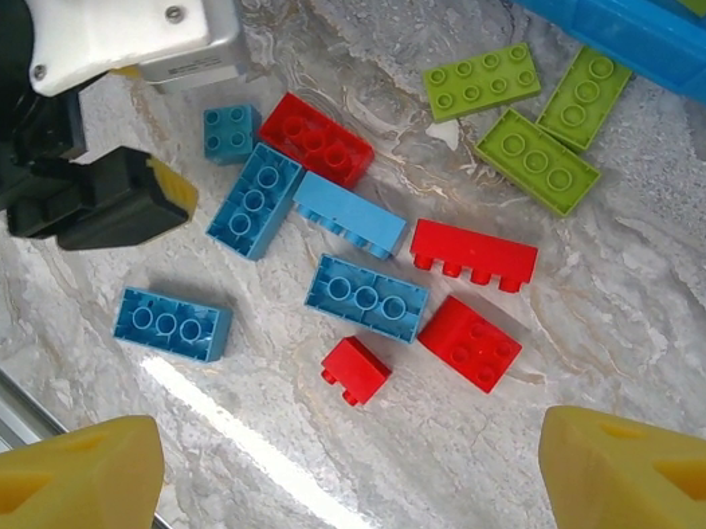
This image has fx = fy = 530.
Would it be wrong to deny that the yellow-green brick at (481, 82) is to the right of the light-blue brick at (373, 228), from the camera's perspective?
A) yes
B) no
A) yes
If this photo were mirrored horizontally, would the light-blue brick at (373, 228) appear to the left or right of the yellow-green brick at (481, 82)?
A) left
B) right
B) right
